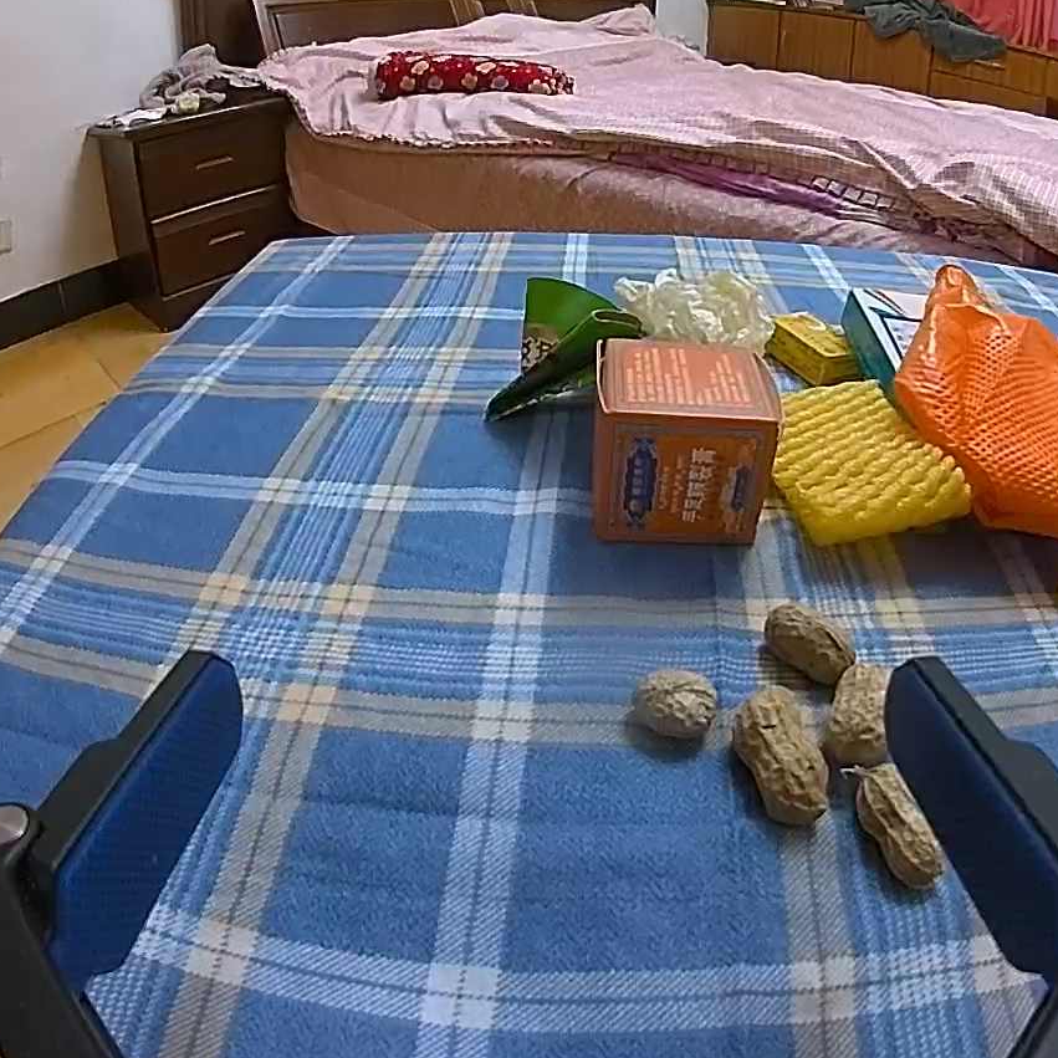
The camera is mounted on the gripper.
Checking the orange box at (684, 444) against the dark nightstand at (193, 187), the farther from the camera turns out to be the dark nightstand.
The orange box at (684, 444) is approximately 49 millimeters in width.
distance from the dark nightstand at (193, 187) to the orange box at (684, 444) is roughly 1761 millimeters
